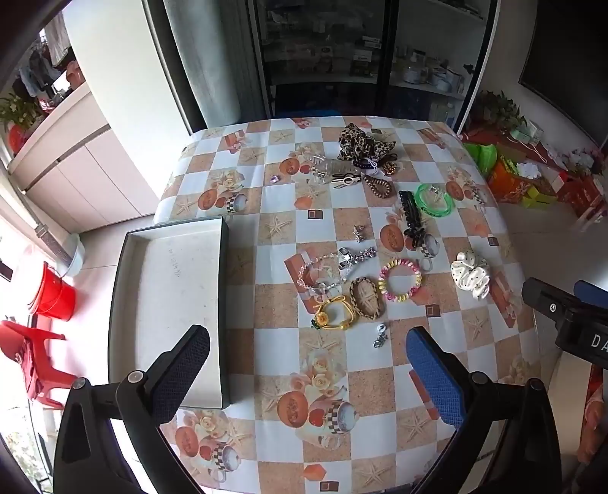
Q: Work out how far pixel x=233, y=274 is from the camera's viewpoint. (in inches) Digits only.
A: 13.9
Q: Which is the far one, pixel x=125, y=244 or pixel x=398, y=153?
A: pixel x=398, y=153
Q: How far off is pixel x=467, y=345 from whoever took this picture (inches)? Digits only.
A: 11.1
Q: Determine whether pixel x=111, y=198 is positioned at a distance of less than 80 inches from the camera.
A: yes
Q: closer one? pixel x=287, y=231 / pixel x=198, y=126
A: pixel x=287, y=231
